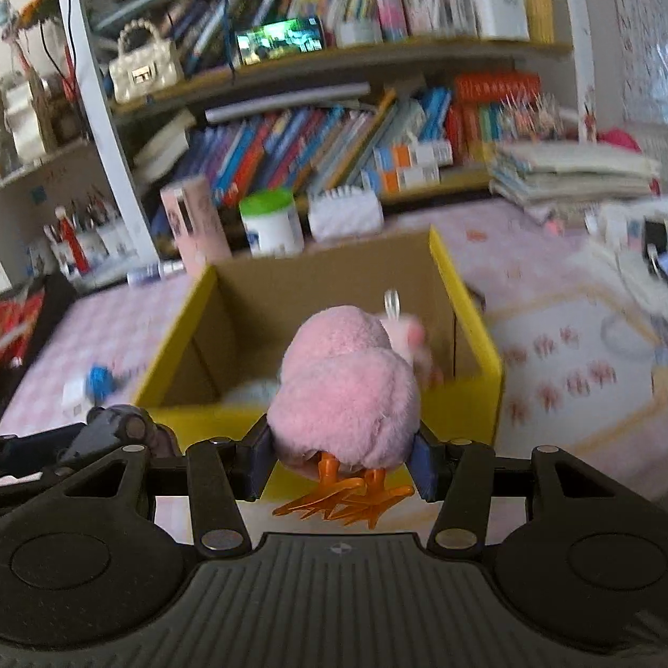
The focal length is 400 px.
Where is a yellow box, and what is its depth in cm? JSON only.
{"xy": [244, 310], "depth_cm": 44.4}
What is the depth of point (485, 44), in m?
0.576
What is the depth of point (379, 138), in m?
0.733
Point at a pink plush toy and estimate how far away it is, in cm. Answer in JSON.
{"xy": [345, 412], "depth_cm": 11.1}
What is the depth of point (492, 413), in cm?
22.9
